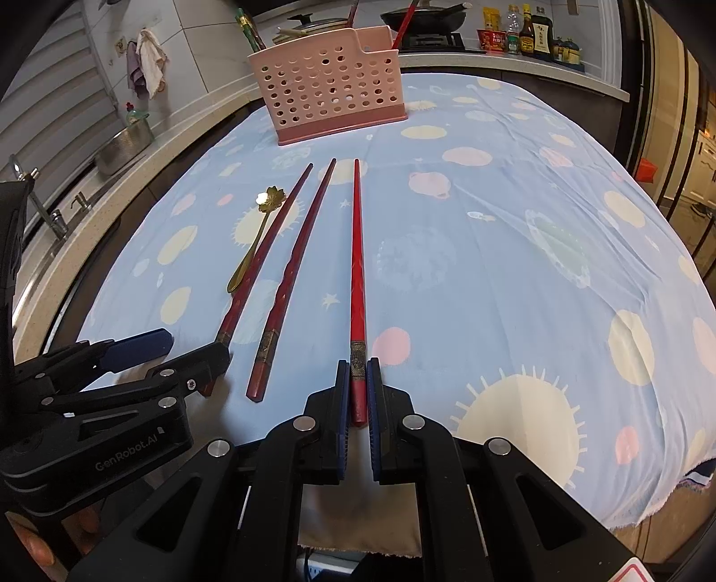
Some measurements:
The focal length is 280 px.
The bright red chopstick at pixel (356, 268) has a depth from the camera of 6.5 in.
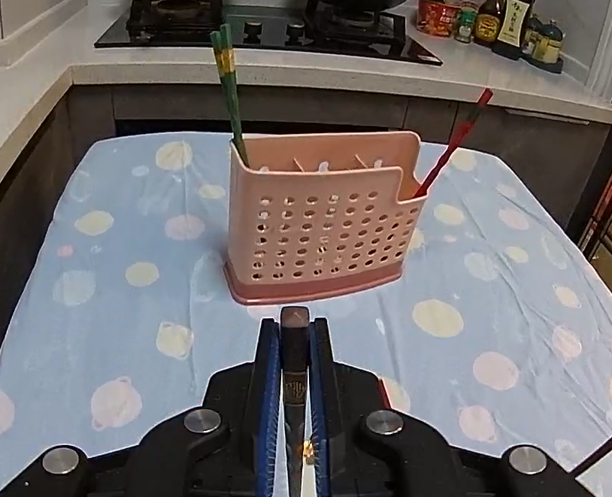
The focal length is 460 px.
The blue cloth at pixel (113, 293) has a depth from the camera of 16.5 in.
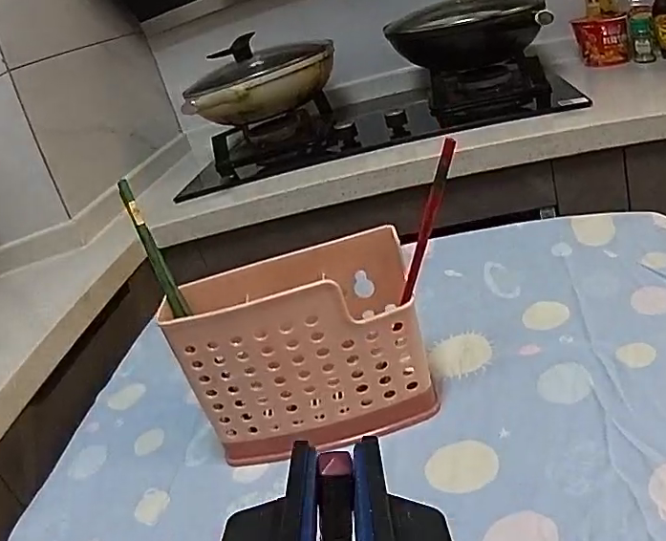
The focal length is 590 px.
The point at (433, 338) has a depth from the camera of 22.0 in.
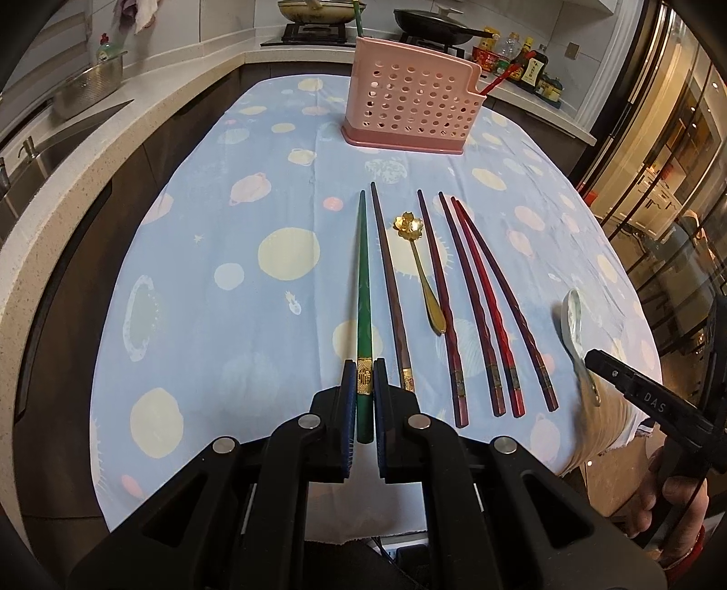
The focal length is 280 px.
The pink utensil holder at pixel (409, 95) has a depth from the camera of 10.9 in.
